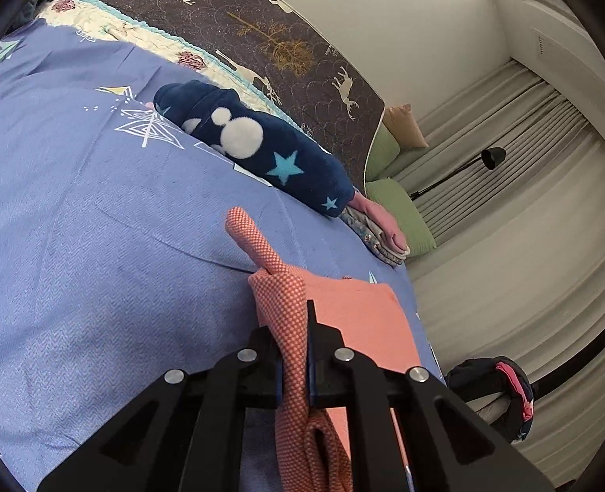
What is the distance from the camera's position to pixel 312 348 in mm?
81

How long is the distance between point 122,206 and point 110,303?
7.8 centimetres

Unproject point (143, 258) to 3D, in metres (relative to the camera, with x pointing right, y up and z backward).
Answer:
(-0.106, -0.008, -0.138)

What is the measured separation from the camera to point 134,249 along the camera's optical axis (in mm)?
136

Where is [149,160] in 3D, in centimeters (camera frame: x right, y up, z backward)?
(-14.3, 8.1, -18.6)

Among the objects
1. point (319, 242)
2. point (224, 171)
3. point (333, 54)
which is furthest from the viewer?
point (333, 54)

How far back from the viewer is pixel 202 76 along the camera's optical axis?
17.36 inches

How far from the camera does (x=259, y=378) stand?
71mm

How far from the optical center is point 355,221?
0.521 metres

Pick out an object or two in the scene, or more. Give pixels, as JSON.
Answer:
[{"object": "blue bedspread", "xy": [82, 247]}]

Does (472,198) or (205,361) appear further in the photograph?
(472,198)

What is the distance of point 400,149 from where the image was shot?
5.131 feet

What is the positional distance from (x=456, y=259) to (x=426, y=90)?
1179 millimetres

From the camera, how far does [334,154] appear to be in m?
1.064

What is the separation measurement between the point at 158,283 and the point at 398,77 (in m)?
1.653

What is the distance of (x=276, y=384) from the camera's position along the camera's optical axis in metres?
0.068

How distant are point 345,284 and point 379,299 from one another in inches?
3.66

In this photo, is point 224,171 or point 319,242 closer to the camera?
point 224,171
